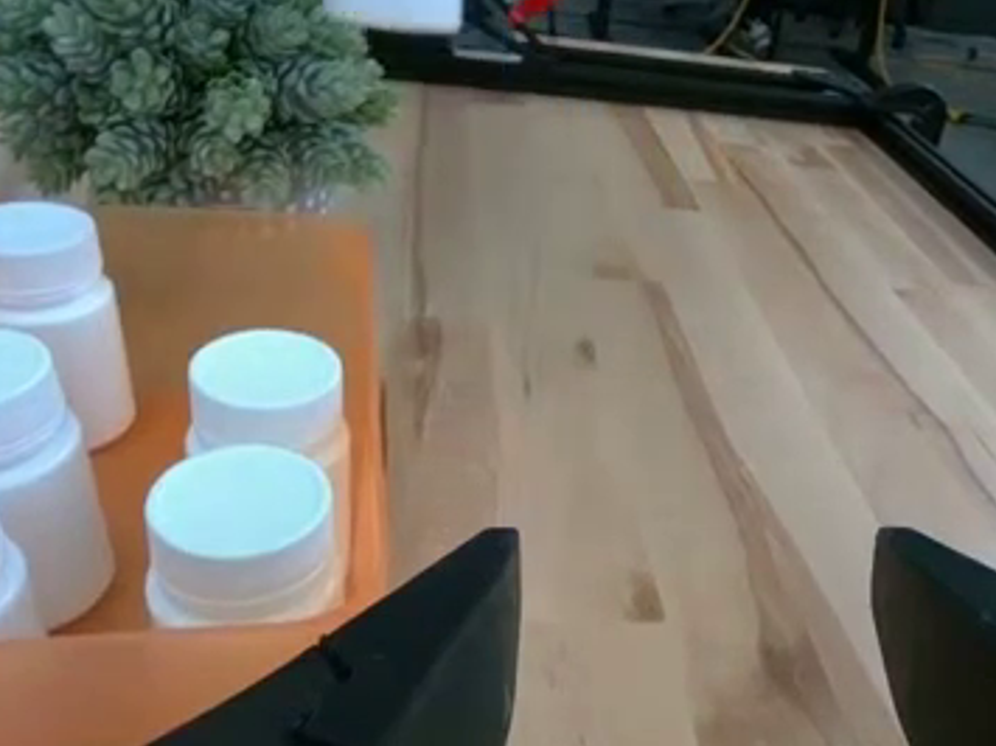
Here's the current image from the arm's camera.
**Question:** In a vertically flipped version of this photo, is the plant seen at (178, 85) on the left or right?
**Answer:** Left

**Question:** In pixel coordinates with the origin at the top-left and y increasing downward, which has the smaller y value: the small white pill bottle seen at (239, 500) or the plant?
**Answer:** The plant

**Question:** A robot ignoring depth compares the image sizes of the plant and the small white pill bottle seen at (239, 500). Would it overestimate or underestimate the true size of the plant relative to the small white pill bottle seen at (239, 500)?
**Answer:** Underestimate

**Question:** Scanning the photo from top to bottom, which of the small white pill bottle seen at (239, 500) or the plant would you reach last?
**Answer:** The small white pill bottle

